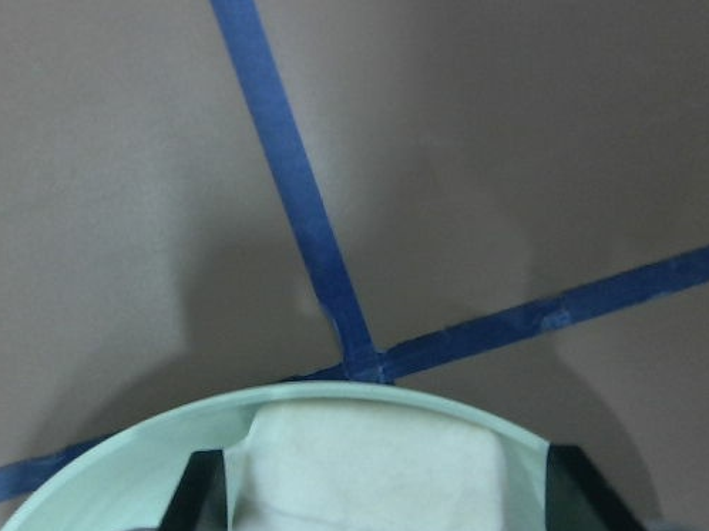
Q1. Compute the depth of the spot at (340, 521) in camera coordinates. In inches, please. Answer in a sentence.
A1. The spot at (340, 521) has a depth from the camera of 5.6 inches.

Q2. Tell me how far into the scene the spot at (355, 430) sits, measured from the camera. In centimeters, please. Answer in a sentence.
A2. Relative to the camera, the spot at (355, 430) sits at a depth of 15.1 centimeters.

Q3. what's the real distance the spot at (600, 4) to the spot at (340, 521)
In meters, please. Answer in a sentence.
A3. In the real scene, the spot at (600, 4) and the spot at (340, 521) are separated by 0.134 meters, point to point.

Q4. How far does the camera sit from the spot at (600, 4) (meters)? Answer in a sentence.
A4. The spot at (600, 4) lies at roughly 0.160 meters from the camera.

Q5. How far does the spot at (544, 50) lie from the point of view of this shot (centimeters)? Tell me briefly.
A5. The depth of the spot at (544, 50) is 16.2 centimeters.

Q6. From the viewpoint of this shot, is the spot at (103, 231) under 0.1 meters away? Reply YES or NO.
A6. NO

